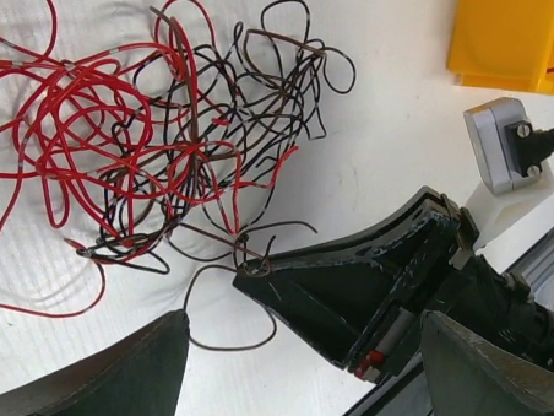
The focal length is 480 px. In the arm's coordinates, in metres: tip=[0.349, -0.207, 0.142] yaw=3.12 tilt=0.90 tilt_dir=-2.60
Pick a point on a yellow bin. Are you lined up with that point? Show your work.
Yellow bin: pixel (516, 19)
Where the gripper would land if it went straight down: (119, 226)
Error right in the picture ≈ 0.288 m
Error up in the picture ≈ 0.089 m
Picture right, in the arm's axes = (cos(yaw), sin(yaw)) = (cos(3.12), sin(3.12)) = (-1.000, 0.022)
Picture up, in the arm's axes = (-sin(yaw), cos(yaw)) = (-0.022, -1.000)
Move = error right × picture right + error up × picture up = 0.288 × (-1.000, 0.022) + 0.089 × (-0.022, -1.000) = (-0.290, -0.083) m
Goal = tip + move = (0.349, -0.207) + (-0.290, -0.083) = (0.059, -0.290) m
Distance to move = √((-0.290)² + (-0.083)²) = 0.302 m
Lined up (within 0.02 m)? 0.302 ≥ 0.02, so no
